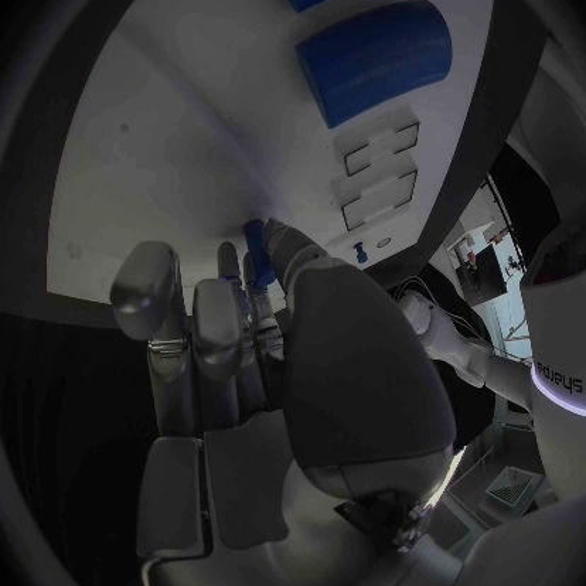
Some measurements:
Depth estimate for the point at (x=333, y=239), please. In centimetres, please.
22.0 centimeters
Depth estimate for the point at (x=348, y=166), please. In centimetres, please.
11.4 centimeters
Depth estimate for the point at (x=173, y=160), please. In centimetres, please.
7.4 centimeters
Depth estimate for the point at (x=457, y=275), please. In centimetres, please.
137.4 centimeters
